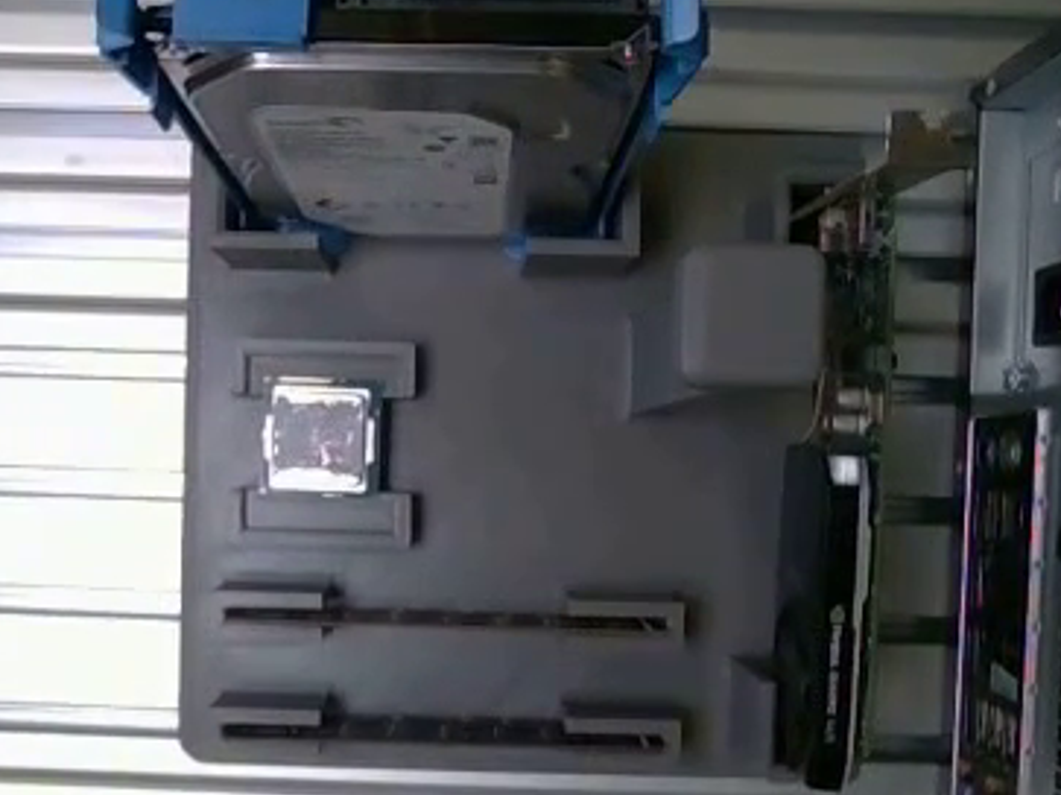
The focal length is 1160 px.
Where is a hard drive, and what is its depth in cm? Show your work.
Position in the image: (384, 106)
Endpoints: (143, 93), (663, 116)
Span in the image = √((663 − 143)² + (116 − 93)²) = 521 px
Actual span ≈ 11.2 cm
Depth = focal length × actual span / span in the image = 1160 × 11.2 / 521 = 24.9 cm
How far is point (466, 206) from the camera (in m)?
0.324
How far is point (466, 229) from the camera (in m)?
0.350
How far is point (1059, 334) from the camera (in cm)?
33.6
